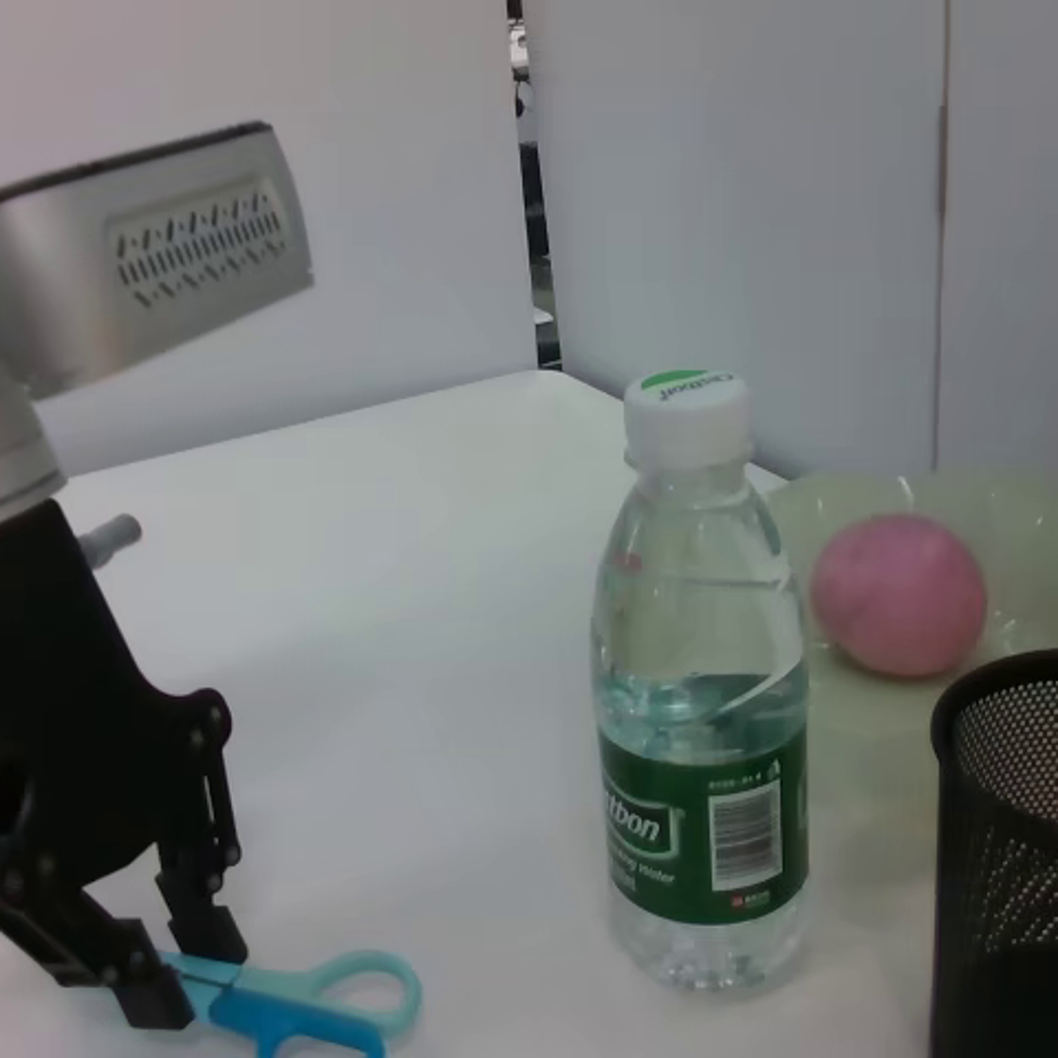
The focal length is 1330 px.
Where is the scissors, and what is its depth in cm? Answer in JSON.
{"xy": [270, 1008], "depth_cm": 39.1}
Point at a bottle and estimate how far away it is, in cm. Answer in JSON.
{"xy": [697, 622], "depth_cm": 34.8}
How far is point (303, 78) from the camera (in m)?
0.84
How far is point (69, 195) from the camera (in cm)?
29.4
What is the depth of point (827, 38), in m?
0.62
